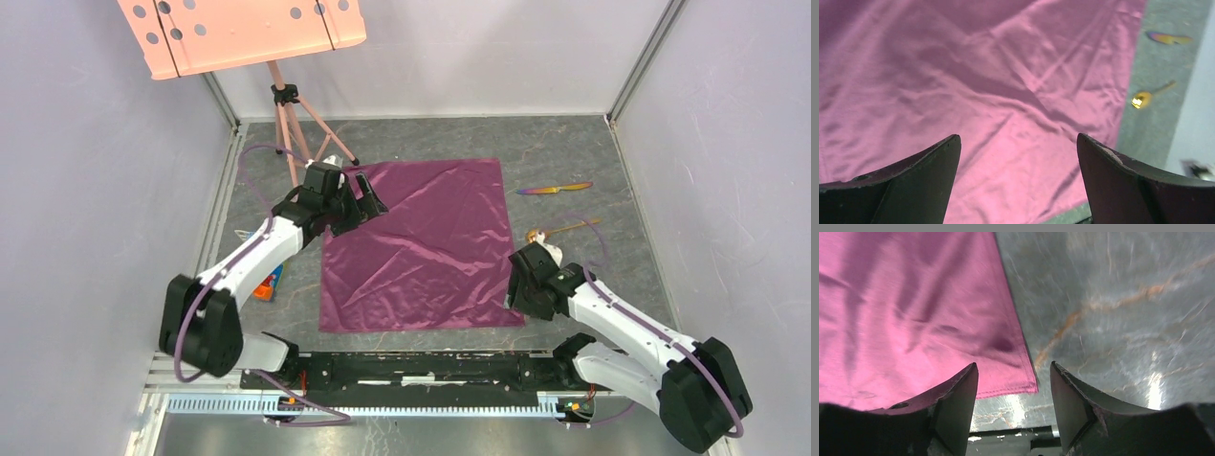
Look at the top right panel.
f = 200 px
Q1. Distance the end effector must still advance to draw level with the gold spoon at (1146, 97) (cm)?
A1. About 24.6 cm along the axis.

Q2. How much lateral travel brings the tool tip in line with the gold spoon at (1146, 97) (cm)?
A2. Something like 30.1 cm to the right.

